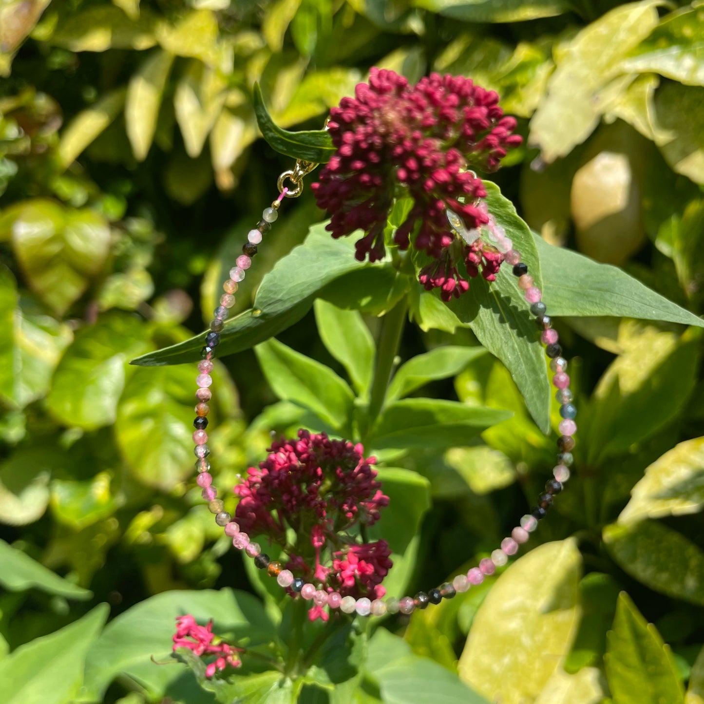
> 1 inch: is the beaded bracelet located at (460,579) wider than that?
yes
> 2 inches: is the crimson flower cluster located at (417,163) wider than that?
no
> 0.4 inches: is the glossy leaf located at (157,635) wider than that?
yes
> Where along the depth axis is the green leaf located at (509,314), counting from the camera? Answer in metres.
approximately 0.143 metres
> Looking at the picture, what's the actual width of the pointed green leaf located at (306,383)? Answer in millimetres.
approximately 9 millimetres
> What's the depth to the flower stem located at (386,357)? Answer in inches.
approximately 6.5 inches
